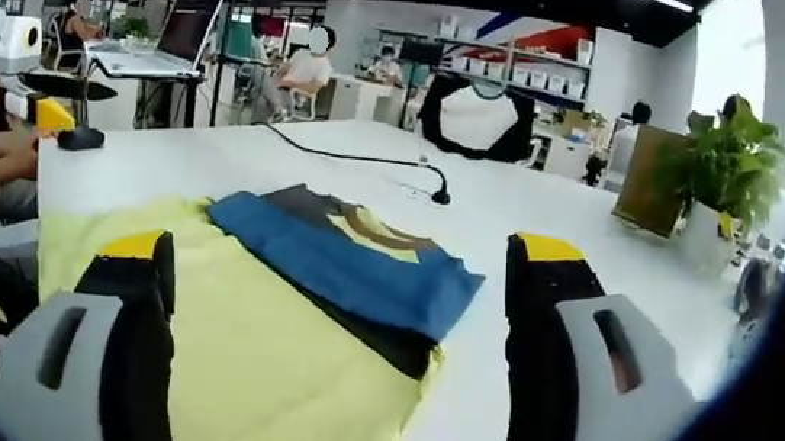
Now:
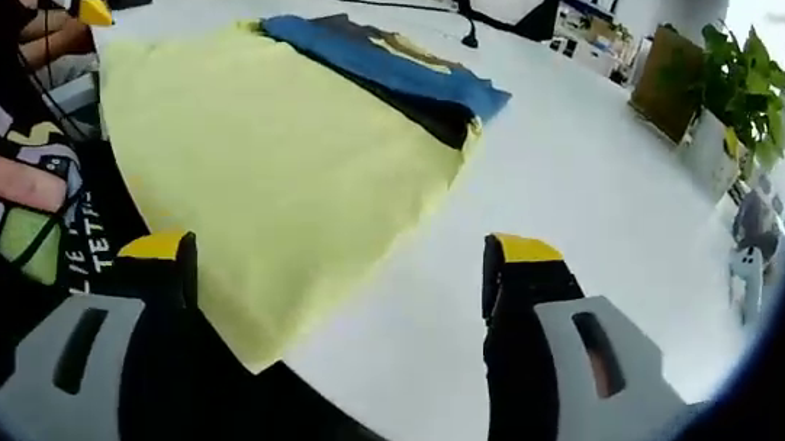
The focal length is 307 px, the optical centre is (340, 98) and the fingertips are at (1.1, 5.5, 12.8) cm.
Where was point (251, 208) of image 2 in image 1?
out of view
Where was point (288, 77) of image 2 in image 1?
[232, 290]
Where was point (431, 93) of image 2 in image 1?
[390, 312]
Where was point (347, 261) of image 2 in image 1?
out of view
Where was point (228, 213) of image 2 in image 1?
out of view
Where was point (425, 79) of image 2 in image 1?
[387, 278]
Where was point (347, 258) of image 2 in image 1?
out of view
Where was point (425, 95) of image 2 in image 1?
[383, 318]
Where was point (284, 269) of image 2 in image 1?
out of view
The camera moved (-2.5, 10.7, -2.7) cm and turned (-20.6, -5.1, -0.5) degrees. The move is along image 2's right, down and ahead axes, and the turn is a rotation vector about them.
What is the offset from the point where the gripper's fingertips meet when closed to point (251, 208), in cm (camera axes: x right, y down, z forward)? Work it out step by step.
Same point in image 1: out of view, so can't triangulate
Estimated depth: about 15.8 cm
Right of the camera: about -5.0 cm
Down from the camera: about 6.1 cm
Offset = (right, down, depth) - fingertips = (-5.0, 6.1, 15.8) - (1.1, 5.5, 12.8) = (-6.1, 0.6, 3.0) cm
Between the fingers? no
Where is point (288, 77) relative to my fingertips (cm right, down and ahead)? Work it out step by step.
Same point in image 1: (232, 290)
Lens distortion: too large to triangulate
Estimated depth: about 31.0 cm
Right of the camera: about -5.4 cm
Down from the camera: about -2.1 cm
Offset = (right, down, depth) - fingertips = (-5.4, -2.1, 31.0) - (1.1, 5.5, 12.8) = (-6.5, -7.6, 18.2) cm
Between the fingers? no
